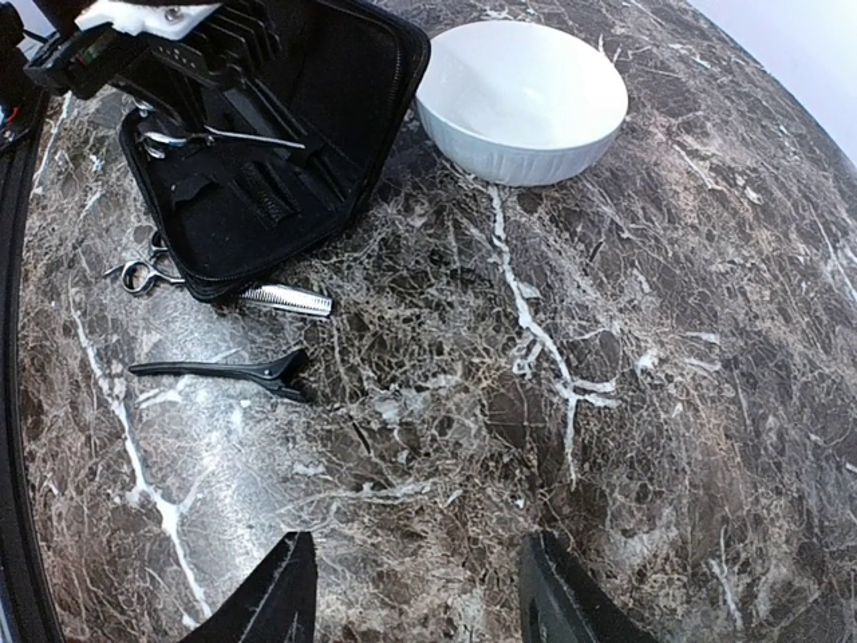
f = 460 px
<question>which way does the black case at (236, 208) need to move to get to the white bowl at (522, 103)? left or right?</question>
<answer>Right</answer>
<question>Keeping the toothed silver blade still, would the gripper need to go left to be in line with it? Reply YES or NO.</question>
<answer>YES</answer>
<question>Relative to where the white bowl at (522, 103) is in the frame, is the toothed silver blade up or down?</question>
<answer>Down</answer>
